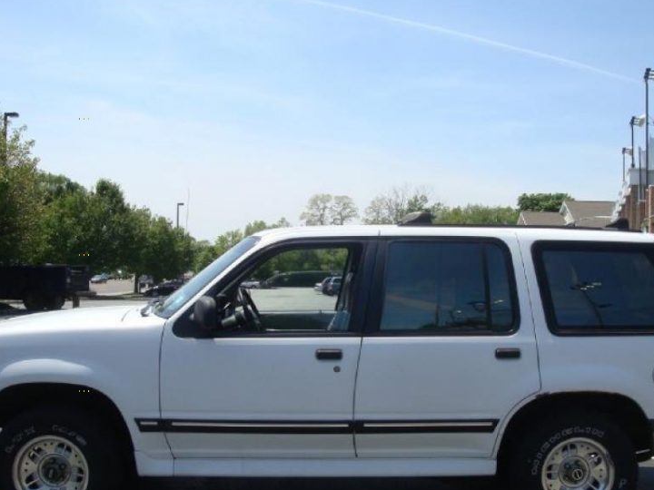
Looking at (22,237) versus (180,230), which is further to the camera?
(180,230)

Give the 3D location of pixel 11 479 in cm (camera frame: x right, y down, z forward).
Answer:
(-204, 152, 491)

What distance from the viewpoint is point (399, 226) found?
17.9 feet

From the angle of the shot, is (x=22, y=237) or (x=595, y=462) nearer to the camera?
(x=595, y=462)

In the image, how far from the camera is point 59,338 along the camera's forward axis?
4.96 metres

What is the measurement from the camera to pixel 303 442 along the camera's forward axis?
491 cm

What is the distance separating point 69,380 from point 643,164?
40.1 meters

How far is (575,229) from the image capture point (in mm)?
5575

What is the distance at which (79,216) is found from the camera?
4606cm

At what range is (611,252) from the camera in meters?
5.37

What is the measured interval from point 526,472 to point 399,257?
167cm

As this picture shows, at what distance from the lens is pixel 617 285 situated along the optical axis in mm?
5267

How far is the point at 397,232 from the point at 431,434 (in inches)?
54.6

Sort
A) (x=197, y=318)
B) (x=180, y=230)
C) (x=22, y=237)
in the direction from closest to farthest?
1. (x=197, y=318)
2. (x=22, y=237)
3. (x=180, y=230)

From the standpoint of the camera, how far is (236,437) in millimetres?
4895

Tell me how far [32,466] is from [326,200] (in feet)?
44.2

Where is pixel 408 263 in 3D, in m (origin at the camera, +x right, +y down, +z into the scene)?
(0.56, 0.13, 5.22)

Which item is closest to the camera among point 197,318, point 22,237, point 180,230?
point 197,318

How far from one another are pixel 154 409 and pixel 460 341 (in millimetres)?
2033

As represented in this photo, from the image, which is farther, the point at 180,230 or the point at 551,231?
the point at 180,230

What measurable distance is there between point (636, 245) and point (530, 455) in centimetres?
168

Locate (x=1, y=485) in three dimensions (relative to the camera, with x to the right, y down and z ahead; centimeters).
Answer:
(-211, 156, 491)

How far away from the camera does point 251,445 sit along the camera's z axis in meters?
4.92
